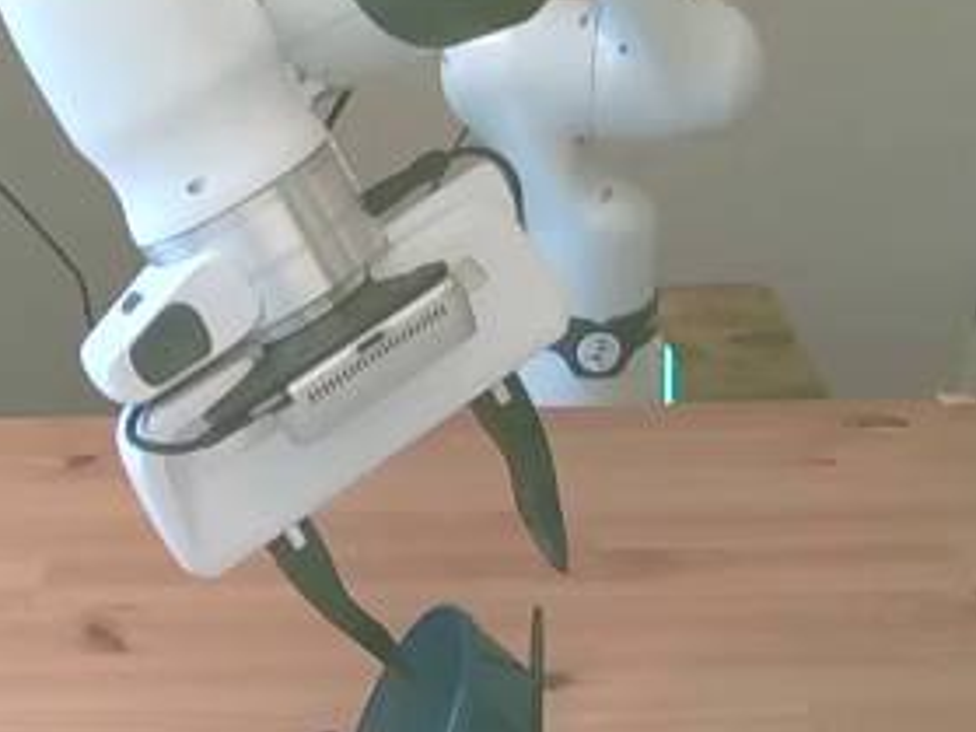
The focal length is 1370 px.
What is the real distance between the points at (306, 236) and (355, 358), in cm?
6.5
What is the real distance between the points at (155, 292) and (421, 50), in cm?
13.8
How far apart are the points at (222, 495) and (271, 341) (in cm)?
6.5
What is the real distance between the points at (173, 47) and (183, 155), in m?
0.038
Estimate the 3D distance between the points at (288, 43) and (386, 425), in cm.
15.5
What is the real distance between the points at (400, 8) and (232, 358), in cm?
14.3
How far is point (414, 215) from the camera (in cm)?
56.4
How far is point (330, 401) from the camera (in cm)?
55.8
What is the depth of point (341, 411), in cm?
56.0
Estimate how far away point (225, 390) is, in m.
0.537
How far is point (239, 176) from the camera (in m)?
0.499
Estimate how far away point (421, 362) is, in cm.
56.8
